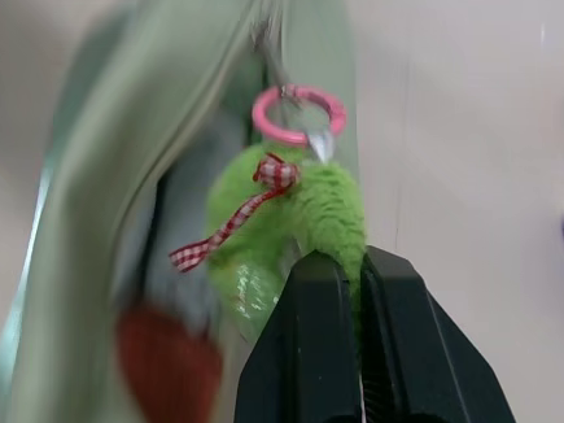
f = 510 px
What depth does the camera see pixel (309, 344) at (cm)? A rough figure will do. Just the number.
7
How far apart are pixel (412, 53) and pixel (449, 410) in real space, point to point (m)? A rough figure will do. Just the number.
0.42
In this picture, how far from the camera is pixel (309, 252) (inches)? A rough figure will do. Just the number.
4
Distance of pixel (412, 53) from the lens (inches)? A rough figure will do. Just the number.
17
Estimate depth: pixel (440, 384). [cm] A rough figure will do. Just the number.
6
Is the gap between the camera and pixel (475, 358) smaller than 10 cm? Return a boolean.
True
